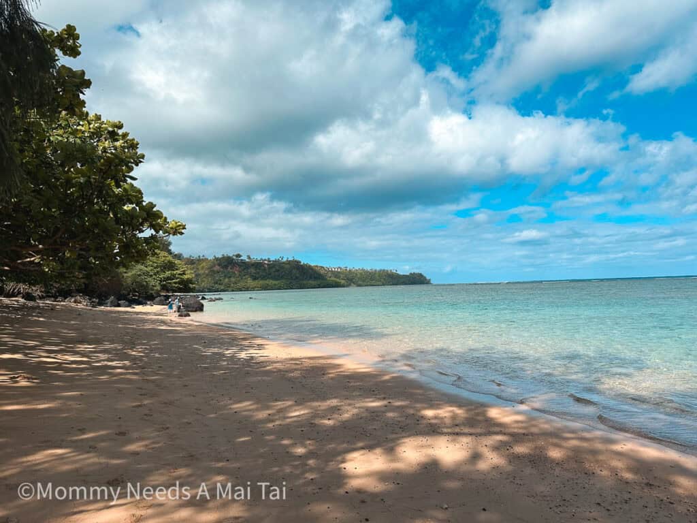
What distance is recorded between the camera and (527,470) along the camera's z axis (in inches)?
157

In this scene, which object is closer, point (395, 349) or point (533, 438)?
point (533, 438)

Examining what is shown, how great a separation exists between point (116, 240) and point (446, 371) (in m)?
8.43

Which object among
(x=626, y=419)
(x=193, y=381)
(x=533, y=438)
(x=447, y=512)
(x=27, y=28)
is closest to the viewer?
(x=447, y=512)

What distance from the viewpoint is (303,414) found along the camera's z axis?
5668 mm

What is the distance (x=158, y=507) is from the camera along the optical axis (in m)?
2.93

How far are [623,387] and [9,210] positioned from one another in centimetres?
1352

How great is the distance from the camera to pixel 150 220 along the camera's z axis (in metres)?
7.75

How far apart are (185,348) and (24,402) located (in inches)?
272

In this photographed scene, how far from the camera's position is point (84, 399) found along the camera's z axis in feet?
17.7

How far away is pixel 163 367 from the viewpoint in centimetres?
850

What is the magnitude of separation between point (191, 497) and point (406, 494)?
1879 millimetres

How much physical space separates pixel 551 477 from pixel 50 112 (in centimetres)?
777

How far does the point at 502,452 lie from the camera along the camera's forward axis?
4473 mm

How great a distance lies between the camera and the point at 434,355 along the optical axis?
1238 centimetres

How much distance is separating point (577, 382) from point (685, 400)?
192 cm

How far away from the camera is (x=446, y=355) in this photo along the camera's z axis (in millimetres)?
12195

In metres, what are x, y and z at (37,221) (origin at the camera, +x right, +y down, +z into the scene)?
(-6.33, -0.81, 7.54)

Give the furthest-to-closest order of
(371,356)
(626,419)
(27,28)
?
1. (371,356)
2. (626,419)
3. (27,28)

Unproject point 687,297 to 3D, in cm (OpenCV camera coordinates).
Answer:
(3766, 404, 4109)

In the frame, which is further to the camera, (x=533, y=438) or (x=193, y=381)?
(x=193, y=381)

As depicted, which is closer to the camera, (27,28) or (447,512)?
(447,512)

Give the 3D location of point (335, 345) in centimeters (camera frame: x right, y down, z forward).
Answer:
(-51, 339, 1495)
